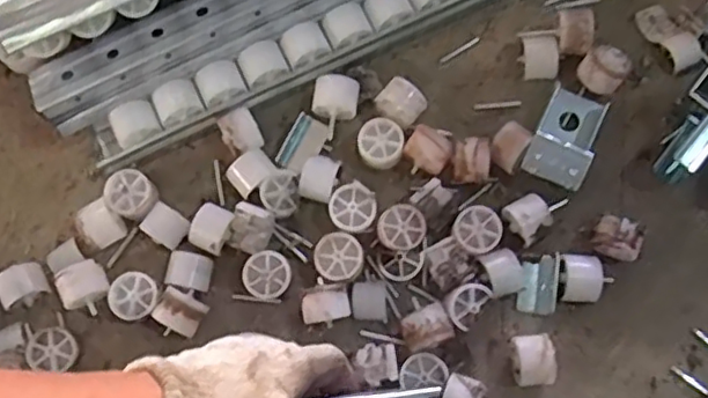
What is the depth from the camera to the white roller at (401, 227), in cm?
52.5
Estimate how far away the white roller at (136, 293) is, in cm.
52.2
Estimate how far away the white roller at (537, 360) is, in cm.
50.1
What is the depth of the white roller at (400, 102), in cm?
55.0
